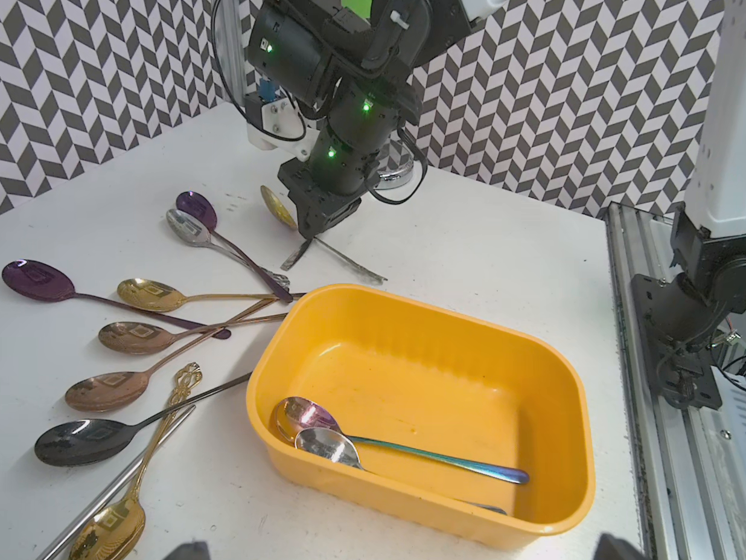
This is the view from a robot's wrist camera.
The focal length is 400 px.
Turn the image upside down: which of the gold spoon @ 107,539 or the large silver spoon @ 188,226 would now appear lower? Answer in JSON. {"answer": "the large silver spoon"}
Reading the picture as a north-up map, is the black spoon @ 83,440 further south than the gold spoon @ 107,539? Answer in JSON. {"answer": "no"}
